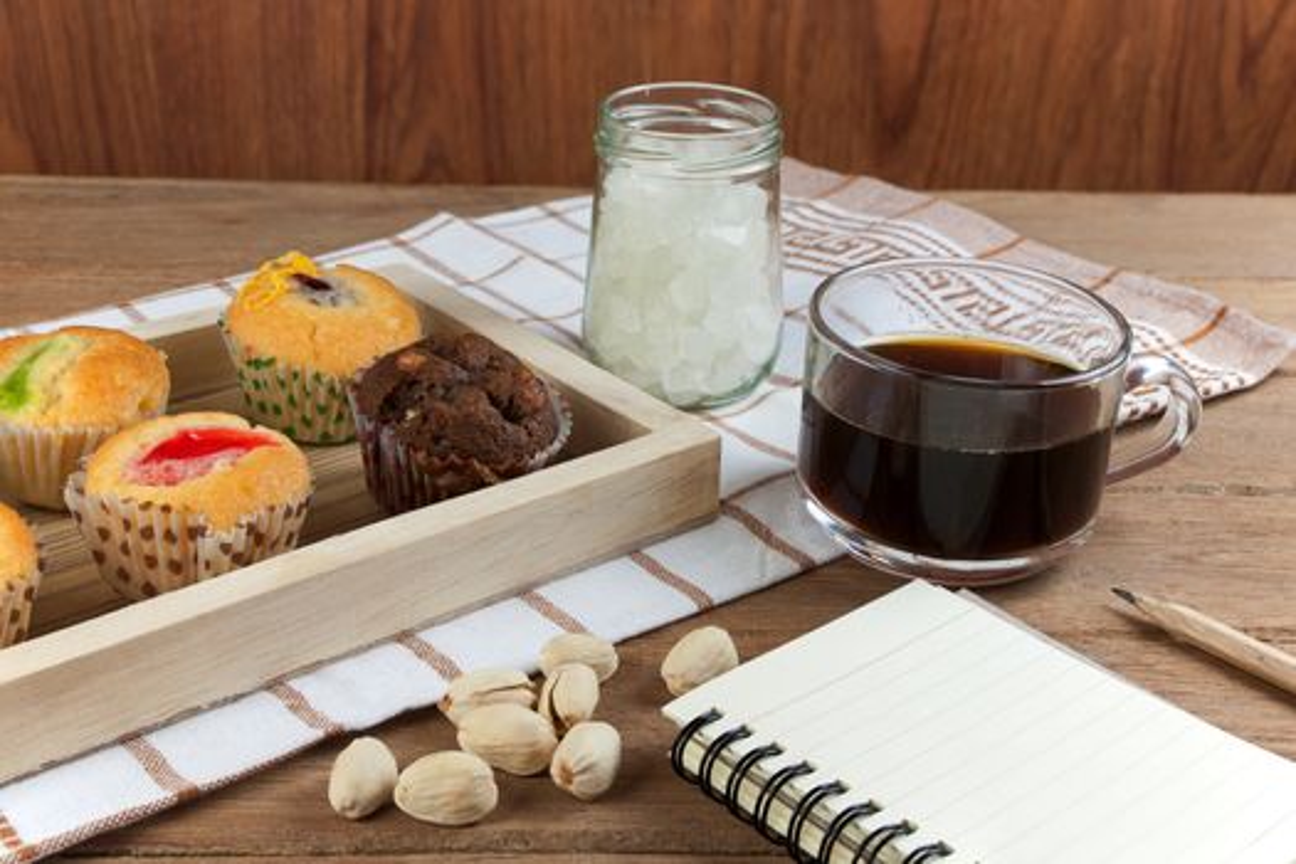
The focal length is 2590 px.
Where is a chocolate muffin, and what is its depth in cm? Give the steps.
Location: (452, 420)
Edge pixels: (359, 433), (566, 406)
Size in the image = √((566 − 359)² + (433 − 406)²) = 209 px
Physical size ≈ 5.7 cm
Depth = focal length × physical size ÷ size in the image = 2590 × 5.7 ÷ 209 = 70.6 cm
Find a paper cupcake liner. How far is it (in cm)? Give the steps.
Location: (174, 539)
Edge pixels: (82, 536), (294, 544)
Size in the image = √((294 − 82)² + (544 − 536)²) = 212 px
Physical size ≈ 5.5 cm
Depth = focal length × physical size ÷ size in the image = 2590 × 5.5 ÷ 212 = 67.2 cm
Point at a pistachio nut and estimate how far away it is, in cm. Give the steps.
Location: (448, 788)
Edge pixels: (396, 791), (497, 788)
Size in the image = √((497 − 396)² + (791 − 788)²) = 101 px
Physical size ≈ 2.3 cm
Depth = focal length × physical size ÷ size in the image = 2590 × 2.3 ÷ 101 = 59.0 cm
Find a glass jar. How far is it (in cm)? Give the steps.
Location: (687, 243)
Edge pixels: (685, 406), (687, 85)
Size in the image = √((687 − 685)² + (406 − 85)²) = 321 px
Physical size ≈ 9.5 cm
Depth = focal length × physical size ÷ size in the image = 2590 × 9.5 ÷ 321 = 76.7 cm
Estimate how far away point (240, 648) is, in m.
0.632
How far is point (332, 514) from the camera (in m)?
0.727
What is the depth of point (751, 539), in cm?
71.5
